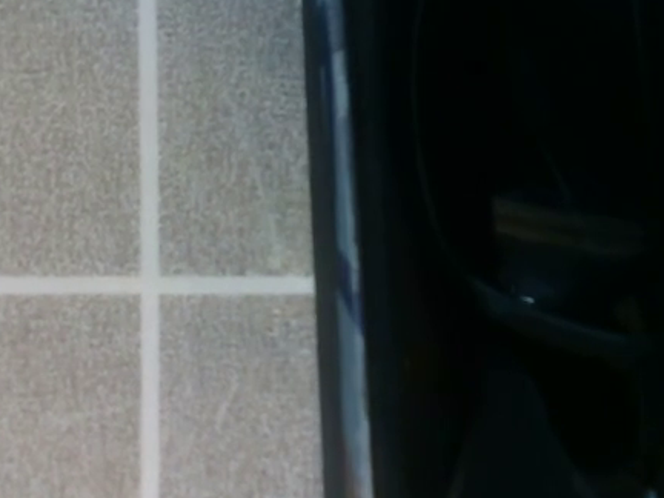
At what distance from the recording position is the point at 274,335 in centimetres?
14.2

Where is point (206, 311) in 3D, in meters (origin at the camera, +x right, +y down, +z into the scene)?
(-0.019, 0.010, 0.140)

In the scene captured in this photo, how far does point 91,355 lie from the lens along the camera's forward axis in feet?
0.46

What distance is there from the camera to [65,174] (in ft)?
0.44

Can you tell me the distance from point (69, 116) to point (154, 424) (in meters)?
0.05

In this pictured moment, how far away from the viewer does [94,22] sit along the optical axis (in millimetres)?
133

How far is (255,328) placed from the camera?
14.2 centimetres

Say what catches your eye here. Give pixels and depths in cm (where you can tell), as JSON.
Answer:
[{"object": "textured cloth", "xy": [25, 114], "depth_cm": 13.4}, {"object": "thin pale strip", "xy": [341, 194]}]

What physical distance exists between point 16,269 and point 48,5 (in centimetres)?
3.9

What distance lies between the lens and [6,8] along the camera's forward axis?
0.13 metres

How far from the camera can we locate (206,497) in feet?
0.47

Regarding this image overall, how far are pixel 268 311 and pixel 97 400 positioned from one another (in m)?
0.03

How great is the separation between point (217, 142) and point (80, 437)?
5.0cm

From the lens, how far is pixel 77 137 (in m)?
0.14

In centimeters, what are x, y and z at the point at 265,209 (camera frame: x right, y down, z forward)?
(-1.0, -0.6, 13.9)
